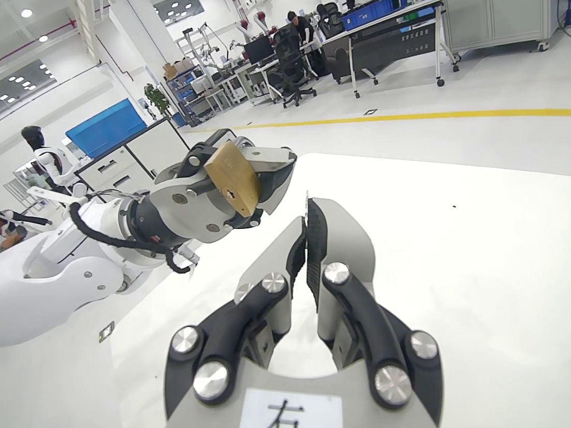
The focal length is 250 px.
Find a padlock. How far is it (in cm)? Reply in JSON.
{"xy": [231, 184], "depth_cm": 16.2}
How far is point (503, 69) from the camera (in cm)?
210.3
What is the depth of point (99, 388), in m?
1.40
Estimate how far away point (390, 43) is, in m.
2.80
